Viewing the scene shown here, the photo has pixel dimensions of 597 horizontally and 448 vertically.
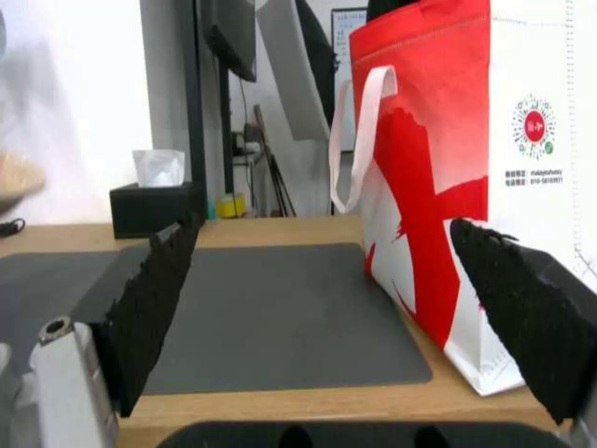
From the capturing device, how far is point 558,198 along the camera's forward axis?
271mm

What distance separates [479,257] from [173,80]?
3.583ft

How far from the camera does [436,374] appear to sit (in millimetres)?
318

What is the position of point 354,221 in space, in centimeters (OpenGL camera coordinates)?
(14.9, 0.8, -82.9)

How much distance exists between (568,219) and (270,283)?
38.6 centimetres

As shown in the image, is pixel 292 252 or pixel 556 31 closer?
pixel 556 31

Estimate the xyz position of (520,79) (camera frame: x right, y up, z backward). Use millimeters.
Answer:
(194, 96, -263)

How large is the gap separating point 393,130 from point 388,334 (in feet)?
0.616

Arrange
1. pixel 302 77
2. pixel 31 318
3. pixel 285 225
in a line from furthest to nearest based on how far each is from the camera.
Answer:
pixel 302 77
pixel 285 225
pixel 31 318

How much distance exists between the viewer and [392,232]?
1.151ft

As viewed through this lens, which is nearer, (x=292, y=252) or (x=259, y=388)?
(x=259, y=388)

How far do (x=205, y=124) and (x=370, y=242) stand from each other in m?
0.924

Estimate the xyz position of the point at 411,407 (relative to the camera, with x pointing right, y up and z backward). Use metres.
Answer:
(0.106, -0.128, -0.285)

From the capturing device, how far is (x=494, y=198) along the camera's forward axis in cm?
26.6

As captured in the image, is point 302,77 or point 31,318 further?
point 302,77

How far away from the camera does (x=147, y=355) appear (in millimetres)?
87

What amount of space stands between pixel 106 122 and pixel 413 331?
2.954 feet

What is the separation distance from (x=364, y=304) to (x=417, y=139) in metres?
0.210

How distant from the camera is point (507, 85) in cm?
26.1

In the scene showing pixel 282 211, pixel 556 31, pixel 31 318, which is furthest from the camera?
pixel 282 211

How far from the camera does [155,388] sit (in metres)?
0.307

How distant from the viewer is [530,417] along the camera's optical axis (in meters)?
0.279

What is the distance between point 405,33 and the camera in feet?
0.962
